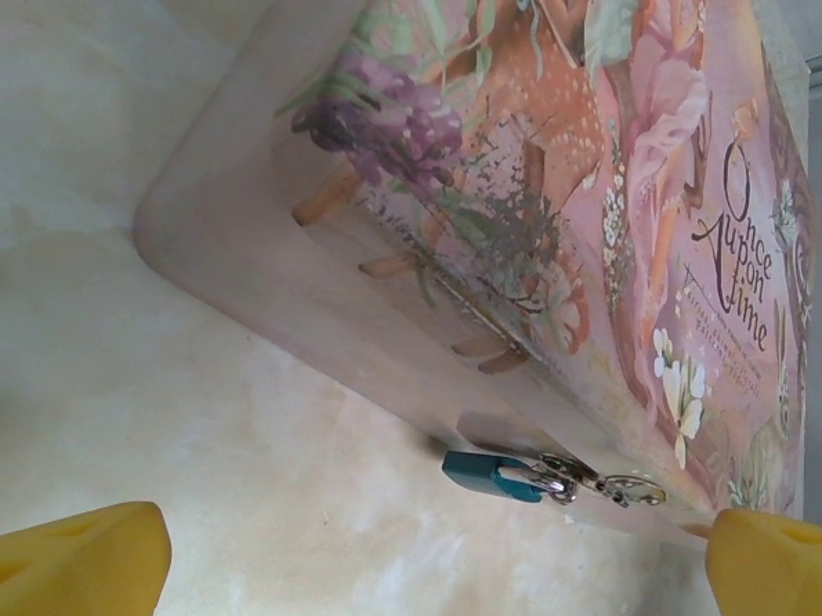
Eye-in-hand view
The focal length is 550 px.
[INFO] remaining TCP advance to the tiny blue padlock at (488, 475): 2.4 in
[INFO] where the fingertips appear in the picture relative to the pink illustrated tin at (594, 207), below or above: below
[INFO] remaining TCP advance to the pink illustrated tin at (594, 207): 1.7 in
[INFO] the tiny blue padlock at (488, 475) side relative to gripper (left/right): right
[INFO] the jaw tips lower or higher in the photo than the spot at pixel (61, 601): higher
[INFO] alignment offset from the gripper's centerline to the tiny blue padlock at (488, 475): 0.6 in right, then 1.6 in down
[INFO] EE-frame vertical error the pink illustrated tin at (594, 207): 1.8 in up
